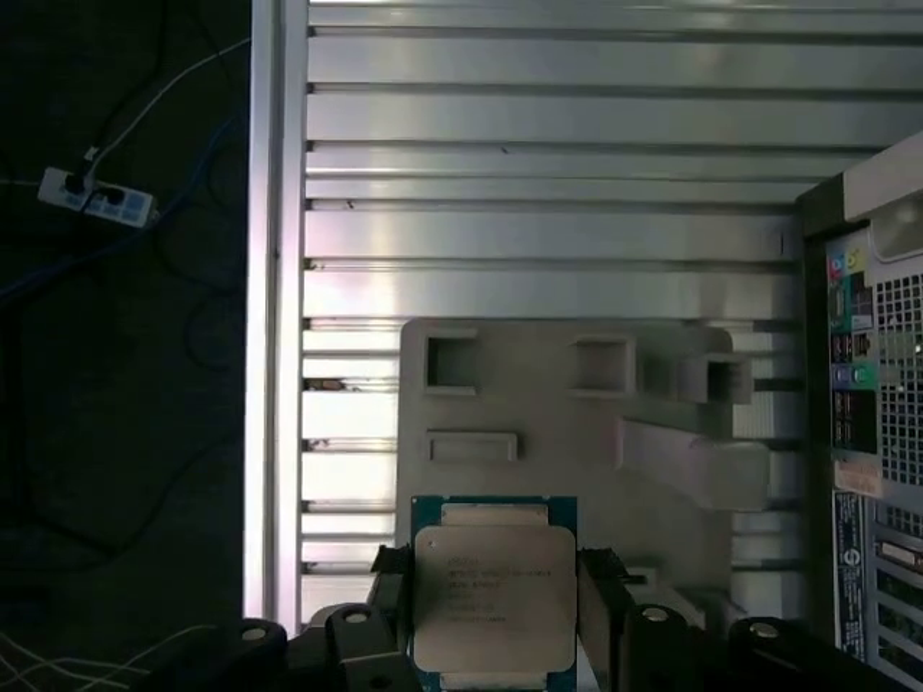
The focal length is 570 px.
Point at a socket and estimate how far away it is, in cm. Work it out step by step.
Pixel: (136, 209)
Edge pixels: (93, 215), (102, 181)
Size in pixels = sqrt((102 - 93)**2 + (215 - 181)**2) = 35 px
Actual size ~ 7.2 cm
Distance from the camera = focal length * actual size / size in pixels = 570 * 7.2 / 35 = 117.3 cm
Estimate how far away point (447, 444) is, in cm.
35.6
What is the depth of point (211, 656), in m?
0.093
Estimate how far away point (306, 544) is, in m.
0.369
